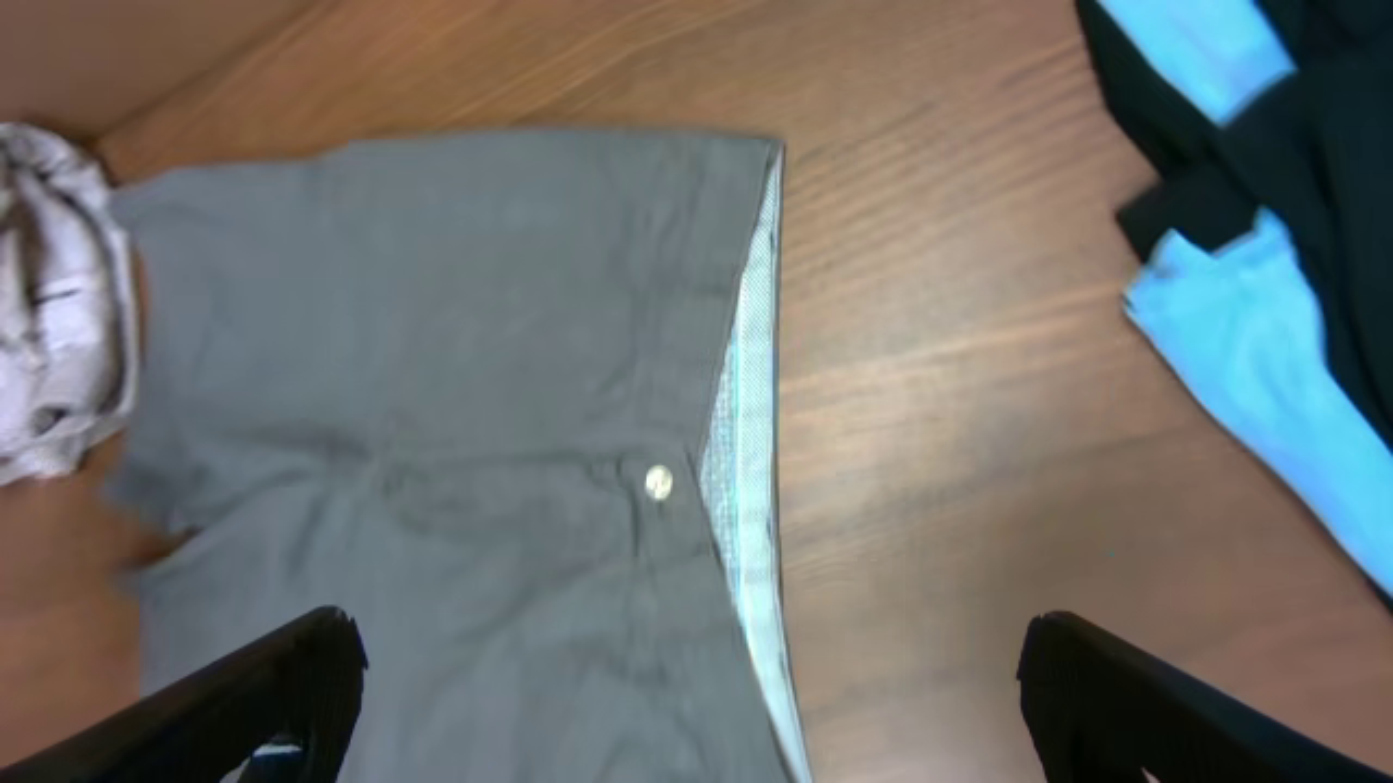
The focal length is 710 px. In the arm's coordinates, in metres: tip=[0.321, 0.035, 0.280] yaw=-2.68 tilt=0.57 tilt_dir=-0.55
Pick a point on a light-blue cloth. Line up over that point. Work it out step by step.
Light-blue cloth: pixel (1222, 307)
Going straight down, the gripper lands at: (869, 480)
Error right in the image ≈ 0.149 m
Error up in the image ≈ 0.080 m
Image right, in the arm's axes = (cos(yaw), sin(yaw)) = (cos(-2.68), sin(-2.68)) = (-0.895, -0.445)
Image up, in the arm's axes = (-sin(yaw), cos(yaw)) = (0.445, -0.895)
Move = error right · image right + error up · image up = 0.149 · (-0.895, -0.445) + 0.080 · (0.445, -0.895) = (-0.098, -0.138) m
New position = tip + move = (0.321, 0.035) + (-0.098, -0.138) = (0.223, -0.103) m
Distance to move = √((-0.098)² + (-0.138)²) = 0.169 m
Lined up to begin with (within 0.02 m)? 0.169 ≥ 0.02, so no
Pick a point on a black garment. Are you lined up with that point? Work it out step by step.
Black garment: pixel (1298, 159)
Going straight down, the gripper lands at: (869, 480)
Error right in the image ≈ 0.173 m
Error up in the image ≈ 0.137 m
Image right, in the arm's axes = (cos(yaw), sin(yaw)) = (cos(-2.68), sin(-2.68)) = (-0.895, -0.445)
Image up, in the arm's axes = (-sin(yaw), cos(yaw)) = (0.445, -0.895)
Move = error right · image right + error up · image up = 0.173 · (-0.895, -0.445) + 0.137 · (0.445, -0.895) = (-0.094, -0.200) m
New position = tip + move = (0.321, 0.035) + (-0.094, -0.200) = (0.227, -0.165) m
Distance to move = √((-0.094)² + (-0.200)²) = 0.221 m
Lined up (within 0.02 m)? 0.221 ≥ 0.02, so no
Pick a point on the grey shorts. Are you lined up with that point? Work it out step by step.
Grey shorts: pixel (442, 303)
Going straight down, the gripper lands at: (869, 480)
Error right in the image ≈ -0.276 m
Error up in the image ≈ 0.106 m
Image right, in the arm's axes = (cos(yaw), sin(yaw)) = (cos(-2.68), sin(-2.68)) = (-0.895, -0.445)
Image up, in the arm's axes = (-sin(yaw), cos(yaw)) = (0.445, -0.895)
Move = error right · image right + error up · image up = -0.276 · (-0.895, -0.445) + 0.106 · (0.445, -0.895) = (0.294, 0.028) m
New position = tip + move = (0.321, 0.035) + (0.294, 0.028) = (0.615, 0.063) m
Distance to move = √(0.294² + 0.028²) = 0.295 m
Lined up (within 0.02 m)? 0.295 ≥ 0.02, so no
